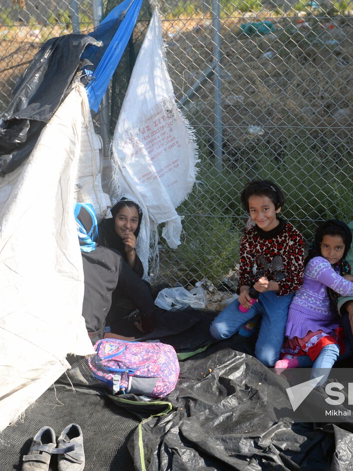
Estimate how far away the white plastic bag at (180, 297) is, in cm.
399.4
